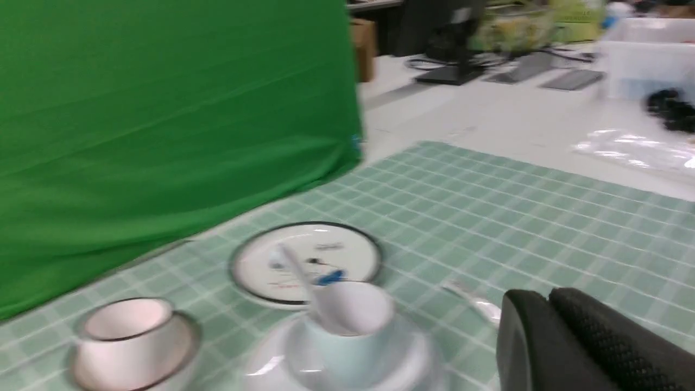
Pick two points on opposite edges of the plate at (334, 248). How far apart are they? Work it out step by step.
Actual size ≈ 18.1 cm
Opposite edges: (240, 287), (369, 235)
Size in the image = √((369 - 240)² + (287 - 235)²) = 139 px
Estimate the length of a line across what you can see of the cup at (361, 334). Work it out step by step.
Actual size ≈ 7.1 cm
Opposite edges: (307, 334), (393, 334)
Size in the image = 393 - 307 = 86 px
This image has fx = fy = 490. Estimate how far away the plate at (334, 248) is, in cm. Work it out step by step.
Distance = focal length × actual size / size in the image = 490 × 18.1 / 139 = 63.8 cm
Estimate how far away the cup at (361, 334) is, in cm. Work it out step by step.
Distance = focal length × actual size / size in the image = 490 × 7.1 / 86 = 40.5 cm
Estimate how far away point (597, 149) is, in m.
0.974
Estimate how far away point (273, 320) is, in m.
0.538
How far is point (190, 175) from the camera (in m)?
0.700
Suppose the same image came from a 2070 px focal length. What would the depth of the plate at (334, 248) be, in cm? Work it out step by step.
Distance = focal length × actual size / size in the image = 2070 × 18.1 / 139 = 269.5 cm
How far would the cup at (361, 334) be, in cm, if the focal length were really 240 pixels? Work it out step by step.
Distance = focal length × actual size / size in the image = 240 × 7.1 / 86 = 19.8 cm
